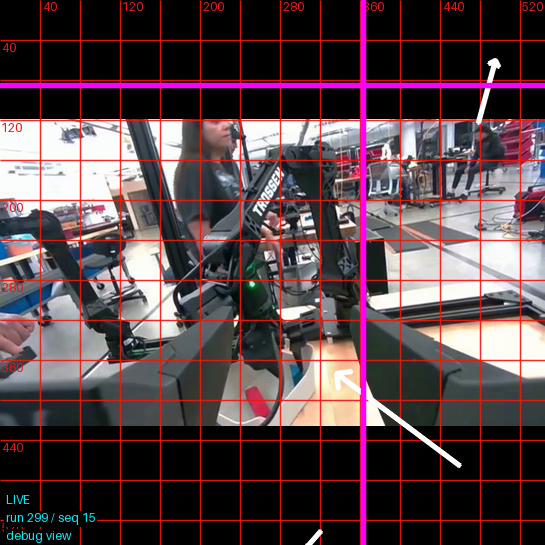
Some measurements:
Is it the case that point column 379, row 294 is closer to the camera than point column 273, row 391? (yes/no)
no
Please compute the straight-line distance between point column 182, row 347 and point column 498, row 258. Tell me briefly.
About 142.2 inches apart.
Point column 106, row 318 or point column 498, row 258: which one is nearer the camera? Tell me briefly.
That's point column 106, row 318.
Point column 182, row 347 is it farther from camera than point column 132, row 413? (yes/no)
yes
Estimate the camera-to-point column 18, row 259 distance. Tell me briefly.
The depth is 97.7 inches.
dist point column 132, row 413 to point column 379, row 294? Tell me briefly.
Approximately 100.9 inches.
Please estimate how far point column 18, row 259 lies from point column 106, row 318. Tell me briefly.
Around 104.1 inches, point to point.
